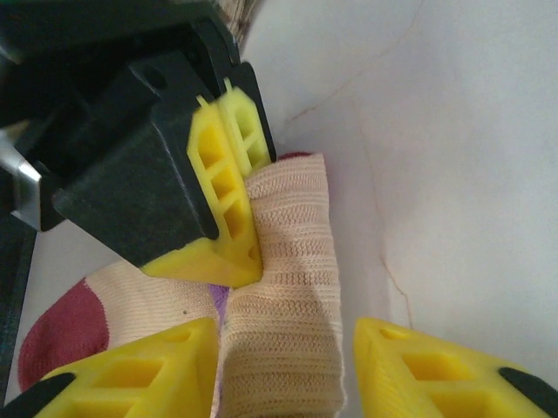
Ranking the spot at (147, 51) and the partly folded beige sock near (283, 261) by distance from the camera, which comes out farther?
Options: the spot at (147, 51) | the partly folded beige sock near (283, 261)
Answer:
the partly folded beige sock near (283, 261)
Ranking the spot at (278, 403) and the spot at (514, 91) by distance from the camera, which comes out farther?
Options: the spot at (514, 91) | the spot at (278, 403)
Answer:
the spot at (514, 91)
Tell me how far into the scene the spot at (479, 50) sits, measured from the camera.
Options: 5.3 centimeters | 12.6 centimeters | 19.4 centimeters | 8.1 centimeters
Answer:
12.6 centimeters
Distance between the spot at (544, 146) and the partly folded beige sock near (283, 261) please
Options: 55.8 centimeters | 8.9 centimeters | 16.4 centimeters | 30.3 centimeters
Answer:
8.9 centimeters
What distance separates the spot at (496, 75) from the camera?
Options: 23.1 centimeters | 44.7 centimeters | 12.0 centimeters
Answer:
12.0 centimeters
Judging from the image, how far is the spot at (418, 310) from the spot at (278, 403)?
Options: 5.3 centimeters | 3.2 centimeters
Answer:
5.3 centimeters
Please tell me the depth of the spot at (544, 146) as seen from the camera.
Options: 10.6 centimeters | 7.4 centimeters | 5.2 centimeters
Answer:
10.6 centimeters
